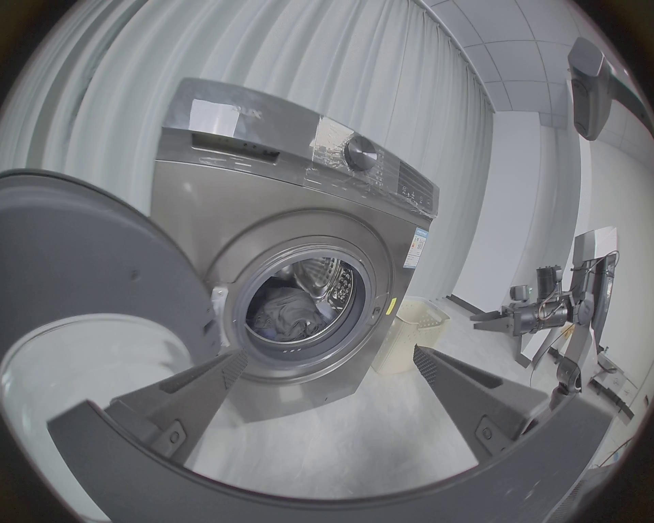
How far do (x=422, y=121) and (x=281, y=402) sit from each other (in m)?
1.703

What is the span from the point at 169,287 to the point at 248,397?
419mm

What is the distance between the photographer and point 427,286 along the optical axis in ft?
5.613

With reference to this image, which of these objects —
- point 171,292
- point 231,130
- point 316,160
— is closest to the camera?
point 171,292

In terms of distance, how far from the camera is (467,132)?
3.954 feet

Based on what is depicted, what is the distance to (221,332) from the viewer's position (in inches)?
11.12

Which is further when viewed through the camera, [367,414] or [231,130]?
[367,414]

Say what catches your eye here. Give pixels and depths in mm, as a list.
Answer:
- clothes [286, 316]: 501 mm

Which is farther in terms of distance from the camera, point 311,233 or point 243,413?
point 243,413

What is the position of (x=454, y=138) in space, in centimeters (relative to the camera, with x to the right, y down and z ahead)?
(114.7, -108.8, 113.7)

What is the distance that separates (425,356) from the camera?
0.079 m

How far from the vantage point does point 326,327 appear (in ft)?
1.695

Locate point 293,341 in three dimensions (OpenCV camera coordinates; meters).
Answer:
(-0.090, 0.229, 0.470)

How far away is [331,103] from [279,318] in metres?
0.956

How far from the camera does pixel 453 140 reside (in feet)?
3.746

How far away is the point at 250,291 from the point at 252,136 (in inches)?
9.24

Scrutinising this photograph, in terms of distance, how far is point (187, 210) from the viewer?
0.195 meters

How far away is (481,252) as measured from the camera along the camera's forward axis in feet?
5.996
